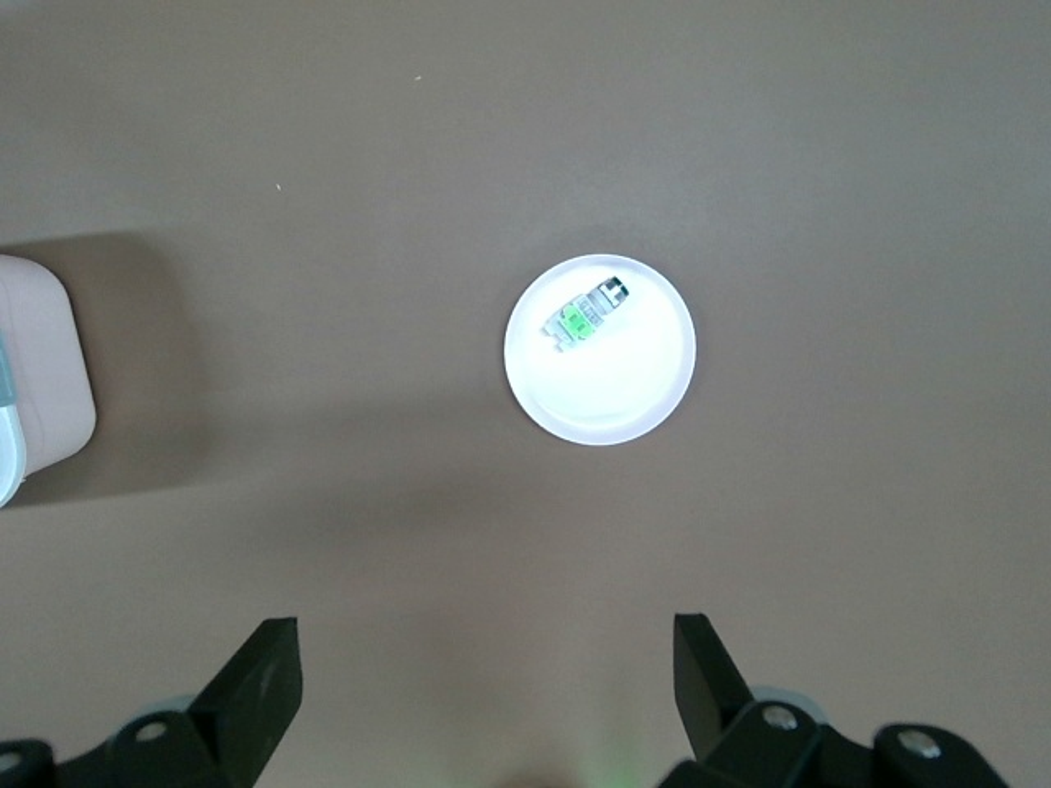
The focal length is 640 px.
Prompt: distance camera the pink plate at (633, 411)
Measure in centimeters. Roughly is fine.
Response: Close to 63 centimeters.

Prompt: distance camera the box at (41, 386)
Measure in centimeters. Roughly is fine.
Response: Close to 54 centimeters.

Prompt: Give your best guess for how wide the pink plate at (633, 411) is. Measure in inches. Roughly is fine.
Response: Around 7 inches across.

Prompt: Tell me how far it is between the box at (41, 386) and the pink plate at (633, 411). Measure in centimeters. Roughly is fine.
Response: Approximately 53 centimeters.

